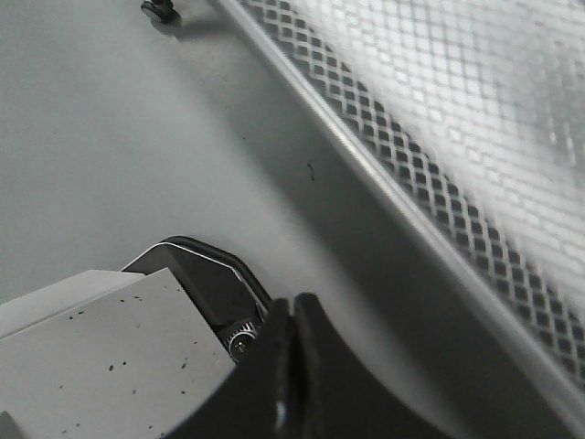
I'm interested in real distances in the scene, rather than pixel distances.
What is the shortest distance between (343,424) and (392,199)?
0.151 m

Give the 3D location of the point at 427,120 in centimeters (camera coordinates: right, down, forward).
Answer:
(6.1, -3.9, 20.0)

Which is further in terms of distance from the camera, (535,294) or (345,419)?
(535,294)

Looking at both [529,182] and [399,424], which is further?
[529,182]

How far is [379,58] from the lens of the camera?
8.18 inches

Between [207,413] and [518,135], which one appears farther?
[518,135]

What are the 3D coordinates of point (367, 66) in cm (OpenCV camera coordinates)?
(3.6, -6.6, 20.9)

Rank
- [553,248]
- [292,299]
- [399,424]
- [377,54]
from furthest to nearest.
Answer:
[292,299], [377,54], [553,248], [399,424]

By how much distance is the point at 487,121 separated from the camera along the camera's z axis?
195 mm

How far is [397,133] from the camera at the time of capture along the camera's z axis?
0.681 ft

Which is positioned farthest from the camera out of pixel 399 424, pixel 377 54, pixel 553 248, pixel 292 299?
pixel 292 299

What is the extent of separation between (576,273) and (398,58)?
0.386 ft

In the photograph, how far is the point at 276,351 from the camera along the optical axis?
0.085m

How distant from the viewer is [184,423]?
64 mm

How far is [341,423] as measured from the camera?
0.062 metres

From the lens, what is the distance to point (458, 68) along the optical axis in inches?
7.91

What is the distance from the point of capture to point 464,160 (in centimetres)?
19.6

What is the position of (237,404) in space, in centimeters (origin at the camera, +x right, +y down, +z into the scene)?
(-0.8, 3.0, 6.8)

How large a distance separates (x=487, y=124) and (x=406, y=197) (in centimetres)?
4.6

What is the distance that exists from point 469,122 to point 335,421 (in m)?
0.166

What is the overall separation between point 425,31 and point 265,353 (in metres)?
0.175

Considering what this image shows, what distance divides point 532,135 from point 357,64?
0.082 meters

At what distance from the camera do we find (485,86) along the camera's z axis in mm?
198
